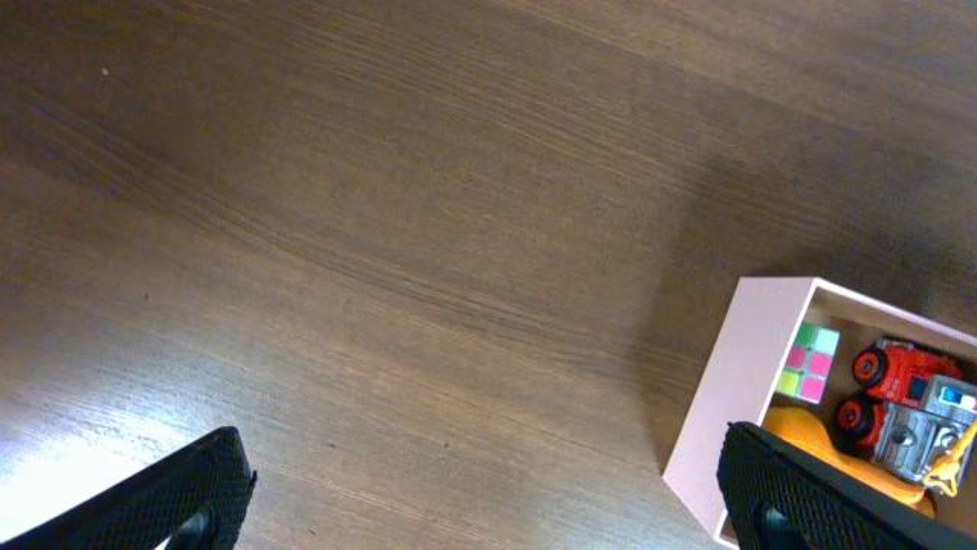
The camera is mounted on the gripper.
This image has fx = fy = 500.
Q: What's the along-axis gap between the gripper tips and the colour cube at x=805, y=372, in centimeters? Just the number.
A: 22.8
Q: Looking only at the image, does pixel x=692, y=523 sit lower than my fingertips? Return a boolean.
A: true
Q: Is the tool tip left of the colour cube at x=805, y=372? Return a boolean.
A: true
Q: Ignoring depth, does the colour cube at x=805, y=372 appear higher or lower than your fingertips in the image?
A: higher
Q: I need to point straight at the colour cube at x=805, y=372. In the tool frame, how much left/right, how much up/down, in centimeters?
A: right 23.4 / down 15.3
